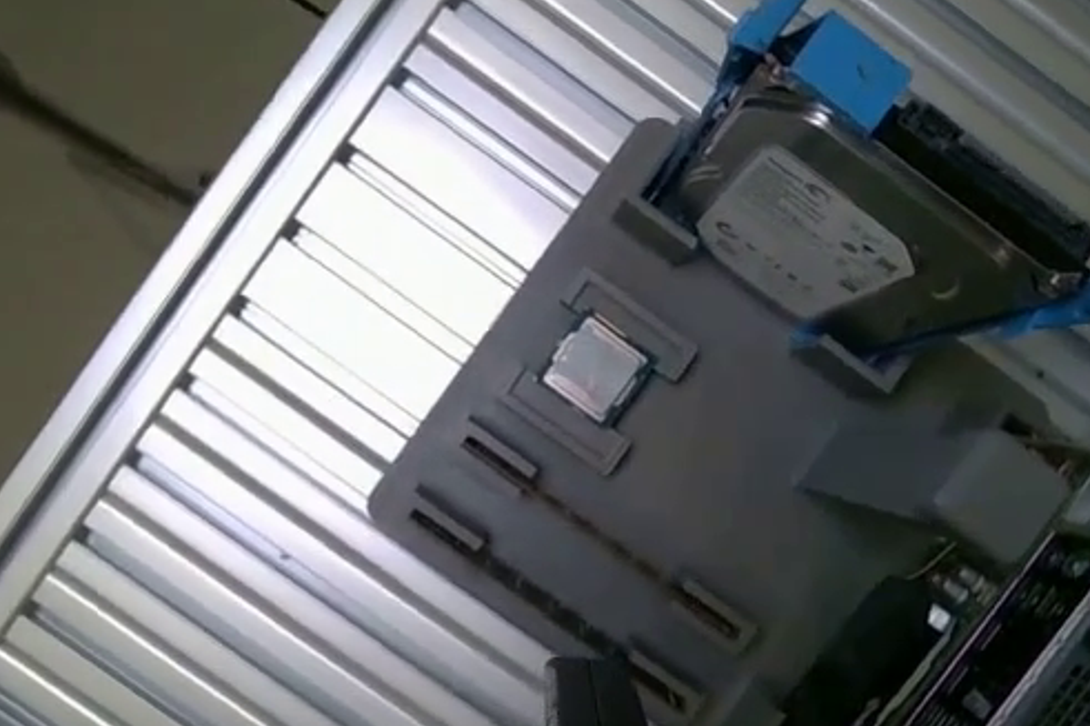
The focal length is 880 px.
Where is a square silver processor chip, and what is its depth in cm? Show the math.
Position in the image: (596, 371)
Edges: (560, 342), (630, 394)
Size in pixels = √((630 - 560)² + (394 - 342)²) = 87 px
Real size ≈ 3.5 cm
Distance from the camera = focal length × real size / size in pixels = 880 × 3.5 / 87 = 35.4 cm
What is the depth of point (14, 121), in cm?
110.8
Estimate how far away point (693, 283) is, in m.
0.365
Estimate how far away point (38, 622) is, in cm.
37.8
